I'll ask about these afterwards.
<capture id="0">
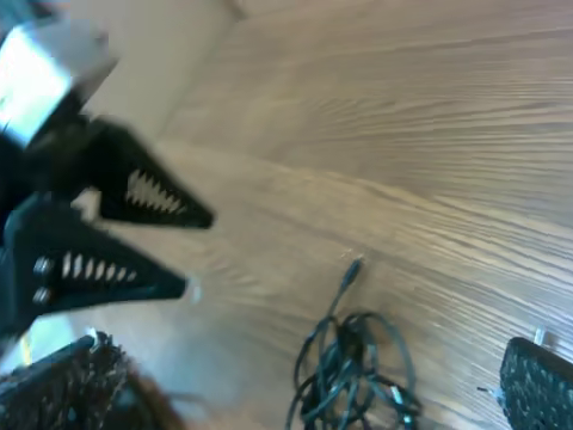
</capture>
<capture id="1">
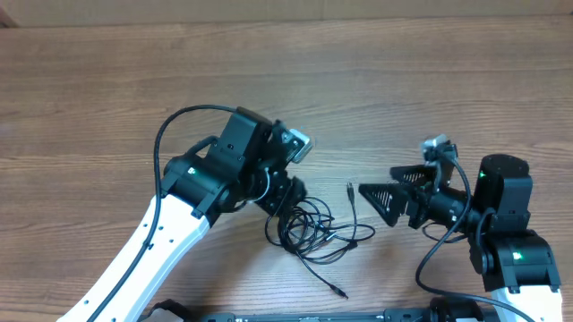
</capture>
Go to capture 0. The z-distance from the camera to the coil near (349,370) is 34.9cm.
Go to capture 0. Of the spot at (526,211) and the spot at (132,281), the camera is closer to the spot at (132,281).
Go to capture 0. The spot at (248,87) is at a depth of 77.7cm.
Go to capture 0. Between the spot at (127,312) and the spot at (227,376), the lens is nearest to the spot at (227,376).
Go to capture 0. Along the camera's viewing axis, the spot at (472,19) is 46.5cm out.
